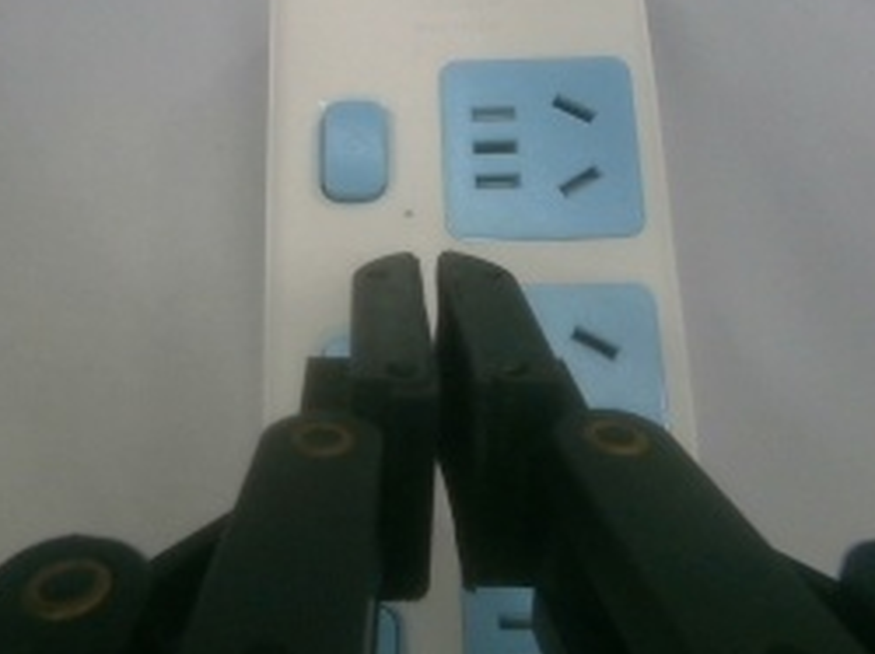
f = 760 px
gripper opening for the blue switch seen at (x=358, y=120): 0.5 inches
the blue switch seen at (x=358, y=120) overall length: 0.7 inches
